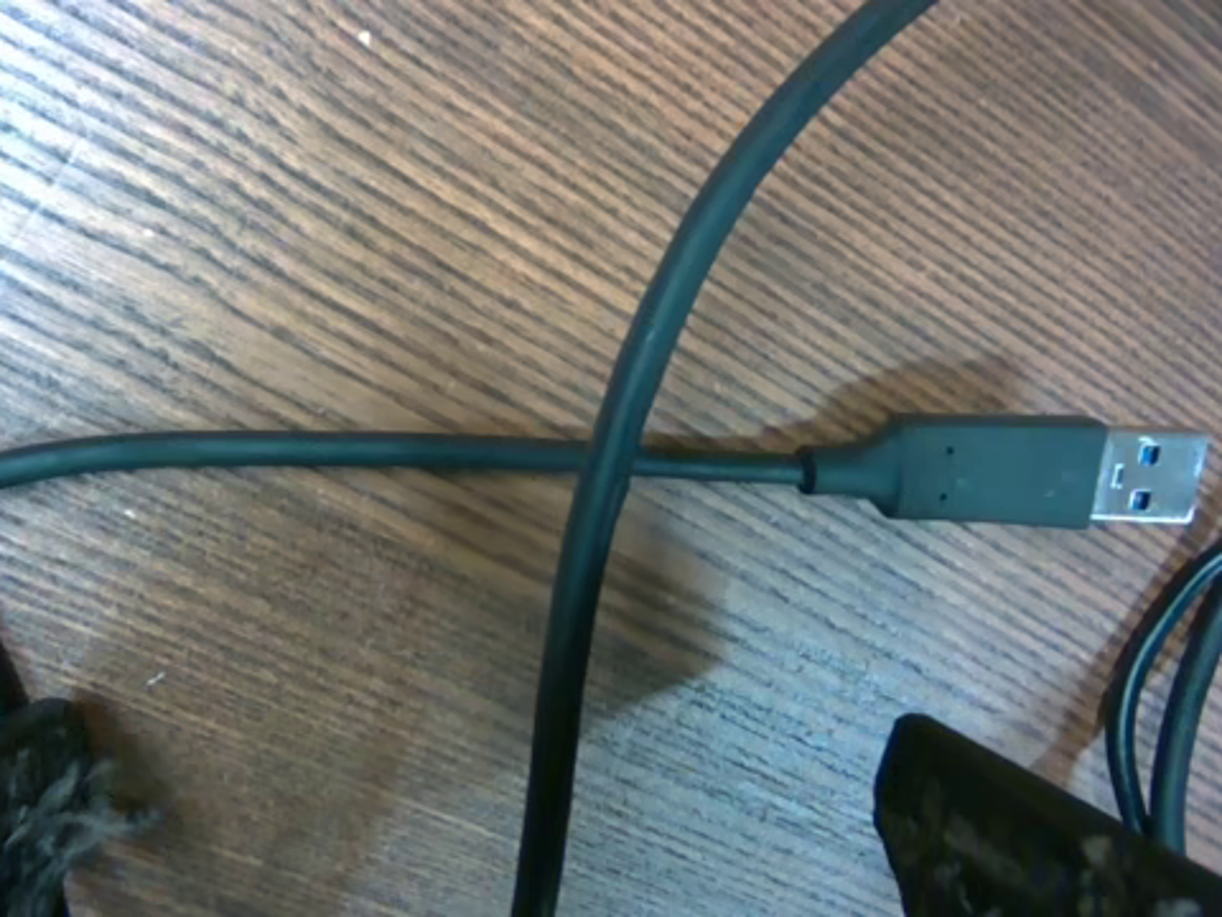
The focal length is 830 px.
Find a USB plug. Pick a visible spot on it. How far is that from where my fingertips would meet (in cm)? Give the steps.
Where the fingertips would meet: at (485, 752), depth: about 9.5 cm
USB plug: at (1060, 472), depth: about 10.6 cm
Ahead = object depth - fingertip depth = 10.6 - 9.5 = 1.1 cm
Right of the fingertips: about 7.5 cm
Down from the fingertips: about -3.2 cm
Straight-line distance = sqrt(ahead^2 + right^2 + down^2) = sqrt(1.1^2 + 7.5^2 + (-3.2)^2) = 8.2 cm
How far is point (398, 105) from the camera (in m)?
0.096
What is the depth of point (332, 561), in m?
0.102
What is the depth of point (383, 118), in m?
0.096
